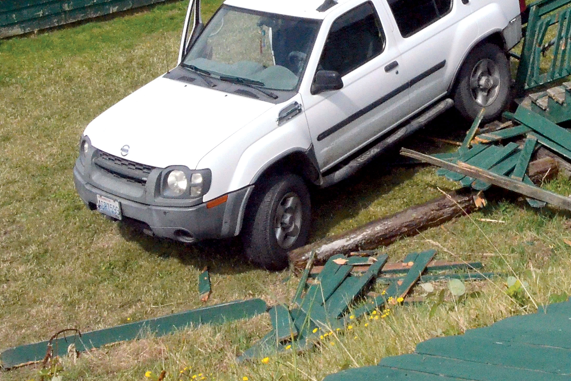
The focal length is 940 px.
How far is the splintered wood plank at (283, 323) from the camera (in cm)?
639.8
